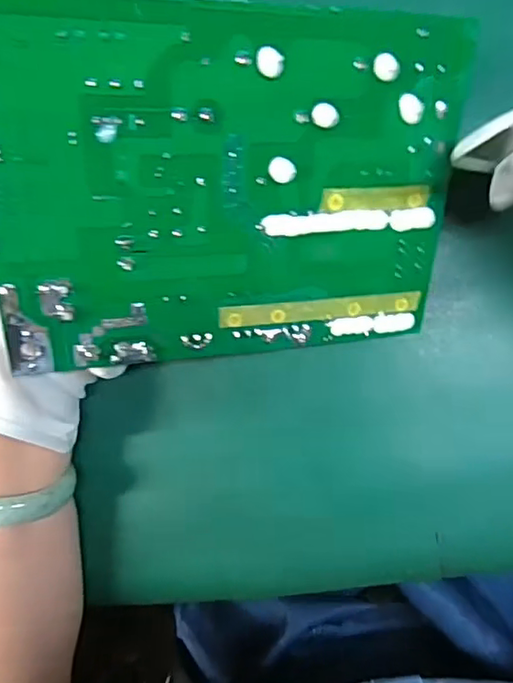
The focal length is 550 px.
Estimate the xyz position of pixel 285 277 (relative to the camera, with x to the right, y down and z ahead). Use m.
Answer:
(0.013, -0.028, 0.256)

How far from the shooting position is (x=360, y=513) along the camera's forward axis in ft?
1.06

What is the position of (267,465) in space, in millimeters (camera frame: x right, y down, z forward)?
(6, 76, 328)

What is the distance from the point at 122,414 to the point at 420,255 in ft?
0.62

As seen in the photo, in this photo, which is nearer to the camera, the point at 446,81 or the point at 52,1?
the point at 52,1

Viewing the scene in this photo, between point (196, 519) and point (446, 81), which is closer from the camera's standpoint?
point (446, 81)

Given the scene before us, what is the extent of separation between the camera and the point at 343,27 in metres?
0.22

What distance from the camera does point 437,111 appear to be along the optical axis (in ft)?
0.81

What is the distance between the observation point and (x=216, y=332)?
25.5 cm

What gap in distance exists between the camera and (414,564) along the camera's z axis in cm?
30.9

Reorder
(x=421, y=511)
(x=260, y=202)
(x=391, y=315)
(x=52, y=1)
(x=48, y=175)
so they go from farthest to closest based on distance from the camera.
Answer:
1. (x=421, y=511)
2. (x=391, y=315)
3. (x=260, y=202)
4. (x=48, y=175)
5. (x=52, y=1)

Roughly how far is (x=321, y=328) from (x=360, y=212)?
56 millimetres

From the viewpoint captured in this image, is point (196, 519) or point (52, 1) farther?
point (196, 519)

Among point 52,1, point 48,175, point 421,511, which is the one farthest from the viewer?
point 421,511

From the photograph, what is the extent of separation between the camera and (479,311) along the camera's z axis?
31.9 centimetres

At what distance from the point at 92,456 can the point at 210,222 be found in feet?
0.55

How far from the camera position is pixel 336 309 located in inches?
10.66

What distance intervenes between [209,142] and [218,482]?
7.58 inches

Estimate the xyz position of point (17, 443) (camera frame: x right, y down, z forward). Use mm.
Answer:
(-116, 51, 266)

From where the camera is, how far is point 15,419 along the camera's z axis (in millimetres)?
254

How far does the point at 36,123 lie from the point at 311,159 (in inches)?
4.19

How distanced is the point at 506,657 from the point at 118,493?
0.27 m

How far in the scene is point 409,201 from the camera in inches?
10.18
